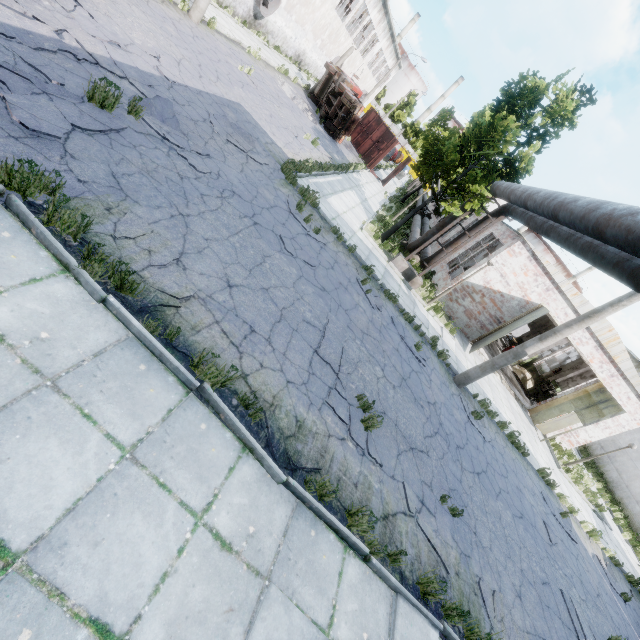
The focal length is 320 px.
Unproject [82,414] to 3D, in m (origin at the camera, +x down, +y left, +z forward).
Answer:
(0.90, 2.27, 3.06)

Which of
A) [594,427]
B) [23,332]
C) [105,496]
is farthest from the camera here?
[594,427]

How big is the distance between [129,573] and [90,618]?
1.09ft

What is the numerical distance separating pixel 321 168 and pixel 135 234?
434 inches

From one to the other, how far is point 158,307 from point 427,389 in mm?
7981

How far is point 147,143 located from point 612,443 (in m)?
37.9

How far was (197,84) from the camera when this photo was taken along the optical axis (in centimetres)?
991

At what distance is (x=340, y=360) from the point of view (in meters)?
6.98

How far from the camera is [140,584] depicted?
270cm

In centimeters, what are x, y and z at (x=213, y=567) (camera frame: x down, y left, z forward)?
(243, 105, 315)

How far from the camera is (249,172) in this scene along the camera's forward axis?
29.8ft

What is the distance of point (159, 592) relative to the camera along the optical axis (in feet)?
9.05

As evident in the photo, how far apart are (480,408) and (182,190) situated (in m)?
12.5

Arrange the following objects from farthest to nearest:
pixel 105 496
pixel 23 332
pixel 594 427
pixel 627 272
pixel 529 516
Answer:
pixel 594 427
pixel 529 516
pixel 627 272
pixel 23 332
pixel 105 496

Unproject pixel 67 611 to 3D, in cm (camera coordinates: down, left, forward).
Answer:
(213, 184, 234)

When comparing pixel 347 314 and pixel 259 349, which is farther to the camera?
pixel 347 314

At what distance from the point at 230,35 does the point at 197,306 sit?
19.0m

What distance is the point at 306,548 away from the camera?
3.97m

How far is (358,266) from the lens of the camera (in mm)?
11422

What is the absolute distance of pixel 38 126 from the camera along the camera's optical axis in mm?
4457

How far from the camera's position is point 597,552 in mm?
13273

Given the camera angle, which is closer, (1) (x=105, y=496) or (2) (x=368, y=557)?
(1) (x=105, y=496)

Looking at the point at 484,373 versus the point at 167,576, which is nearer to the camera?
the point at 167,576
